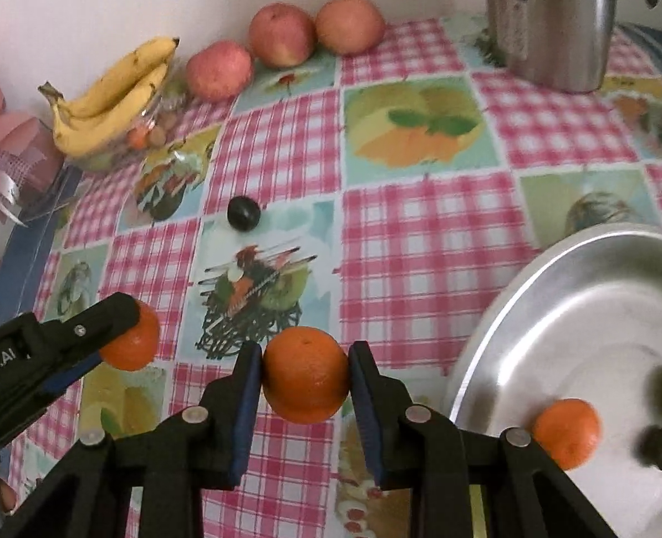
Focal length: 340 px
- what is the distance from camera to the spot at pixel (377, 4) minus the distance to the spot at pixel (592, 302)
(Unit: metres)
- about 0.15 m
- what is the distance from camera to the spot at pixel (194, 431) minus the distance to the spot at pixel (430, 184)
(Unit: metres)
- about -0.15 m
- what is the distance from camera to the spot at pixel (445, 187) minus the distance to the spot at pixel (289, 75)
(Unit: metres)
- about -0.12 m
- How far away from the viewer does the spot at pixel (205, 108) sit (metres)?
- about 0.36 m
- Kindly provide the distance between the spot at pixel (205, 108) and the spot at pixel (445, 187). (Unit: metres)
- about 0.30 m
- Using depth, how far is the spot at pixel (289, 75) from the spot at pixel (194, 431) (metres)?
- about 0.37 m
